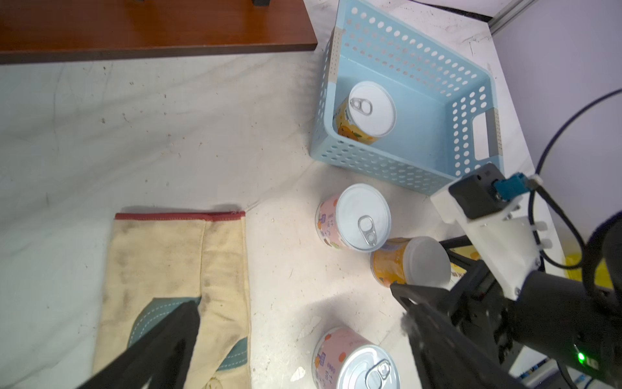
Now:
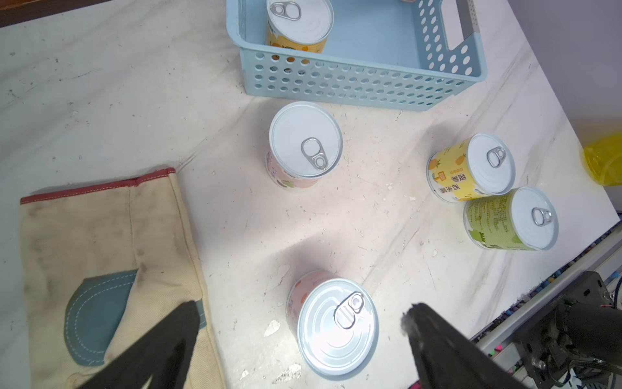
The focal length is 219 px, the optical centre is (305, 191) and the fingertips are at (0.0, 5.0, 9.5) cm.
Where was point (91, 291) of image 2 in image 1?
[157, 311]
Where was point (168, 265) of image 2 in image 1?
[227, 299]
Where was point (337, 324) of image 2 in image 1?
[367, 386]
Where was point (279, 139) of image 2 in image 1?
[342, 211]
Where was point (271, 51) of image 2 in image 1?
[350, 142]
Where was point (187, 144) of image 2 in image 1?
[255, 190]
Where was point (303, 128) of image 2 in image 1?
[363, 206]
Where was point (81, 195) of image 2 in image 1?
[166, 221]
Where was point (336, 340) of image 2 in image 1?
out of view
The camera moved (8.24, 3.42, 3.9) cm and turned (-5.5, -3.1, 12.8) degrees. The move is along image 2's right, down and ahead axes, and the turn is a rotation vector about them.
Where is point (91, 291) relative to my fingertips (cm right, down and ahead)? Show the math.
Match in image 1: (157, 311)
Lens distortion: small
With the camera's turn undone = (157, 311) rotated by (5.5, 3.1, -12.8) degrees = (206, 308)
Disparity in x = 206 − 91 = 115 px
Pixels from centre = 206 − 305 = -99 px
Depth = (focal length × move right − pixels from centre × move ahead) / disparity = (219 × 8.24 − (-99) × 3.9) / 115 = (1804.56 − (-386.1)) / 115 = 2190.66 / 115 = 19.0 cm
Right of the camera ≈ -18.7 cm
Down from the camera ≈ 8.2 cm
From the fingertips = (right, down, depth) − fingertips = (-18.7, 8.2, 19.0) − (0.0, 5.0, 9.5) = (-18.7, 3.2, 9.5) cm
Between the fingers? no
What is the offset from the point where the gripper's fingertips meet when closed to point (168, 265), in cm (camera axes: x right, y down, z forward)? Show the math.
Match in image 1: (227, 299)
Lens distortion: small
With the camera's turn undone = (227, 299) rotated by (5.5, 3.1, -12.8) degrees = (265, 285)
Disparity in x = 265 − 168 = 97 px
Pixels from centre = 265 − 305 = -40 px
Depth = (focal length × move right − pixels from centre × move ahead) / disparity = (219 × 8.24 − (-40) × 3.9) / 97 = (1804.56 − (-156)) / 97 = 1960.56 / 97 = 20.2 cm
Right of the camera ≈ -12.7 cm
Down from the camera ≈ 6.3 cm
From the fingertips = (right, down, depth) − fingertips = (-12.7, 6.3, 20.2) − (0.0, 5.0, 9.5) = (-12.7, 1.3, 10.7) cm
Between the fingers? no
